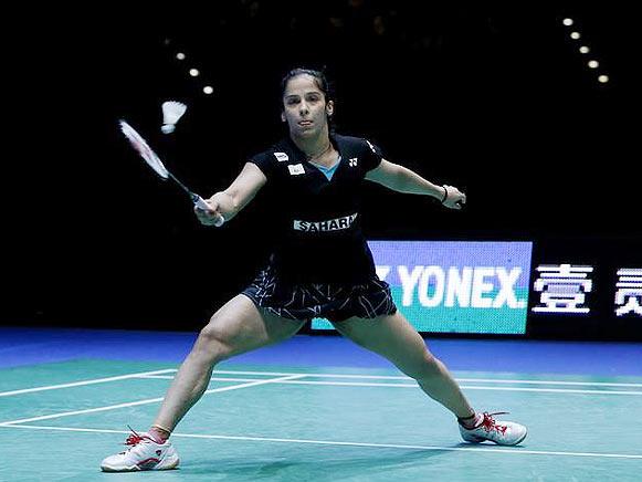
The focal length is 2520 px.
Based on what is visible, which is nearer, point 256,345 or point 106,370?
point 256,345

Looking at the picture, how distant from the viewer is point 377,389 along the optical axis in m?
16.2

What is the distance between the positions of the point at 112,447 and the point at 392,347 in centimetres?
155

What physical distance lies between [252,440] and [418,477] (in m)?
2.16

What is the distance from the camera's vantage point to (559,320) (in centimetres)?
2441

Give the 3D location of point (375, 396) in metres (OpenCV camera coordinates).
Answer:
(0.33, 0.95, 15.41)

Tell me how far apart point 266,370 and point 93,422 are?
583 centimetres

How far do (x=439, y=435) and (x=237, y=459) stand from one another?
68.8 inches

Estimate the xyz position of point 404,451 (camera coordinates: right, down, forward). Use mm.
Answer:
(367, 920, 11016)

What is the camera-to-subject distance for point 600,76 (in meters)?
27.0

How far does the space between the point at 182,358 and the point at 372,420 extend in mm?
8156

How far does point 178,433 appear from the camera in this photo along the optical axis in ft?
39.4

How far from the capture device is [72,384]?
55.1 ft

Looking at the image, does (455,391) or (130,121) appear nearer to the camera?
(455,391)

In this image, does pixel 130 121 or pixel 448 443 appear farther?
pixel 130 121

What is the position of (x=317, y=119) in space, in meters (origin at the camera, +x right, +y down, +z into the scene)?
(-0.01, -0.49, 10.13)

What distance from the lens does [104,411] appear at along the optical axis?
45.4ft

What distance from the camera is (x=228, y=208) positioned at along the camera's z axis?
9187 millimetres

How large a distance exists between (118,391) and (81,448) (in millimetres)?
4770

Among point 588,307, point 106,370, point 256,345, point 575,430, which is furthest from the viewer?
point 588,307

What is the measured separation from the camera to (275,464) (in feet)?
33.7

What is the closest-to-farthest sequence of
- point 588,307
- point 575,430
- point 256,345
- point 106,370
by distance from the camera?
point 256,345, point 575,430, point 106,370, point 588,307

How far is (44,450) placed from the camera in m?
11.0
